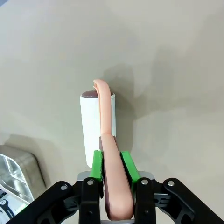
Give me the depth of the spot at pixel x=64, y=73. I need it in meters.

roughly 0.25 meters

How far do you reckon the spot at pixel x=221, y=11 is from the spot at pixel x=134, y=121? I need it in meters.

roughly 0.18 meters

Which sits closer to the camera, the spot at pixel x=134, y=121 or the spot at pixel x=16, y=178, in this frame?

the spot at pixel x=134, y=121

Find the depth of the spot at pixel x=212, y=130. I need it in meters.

roughly 0.19 meters

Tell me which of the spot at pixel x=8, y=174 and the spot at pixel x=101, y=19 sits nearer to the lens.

the spot at pixel x=101, y=19

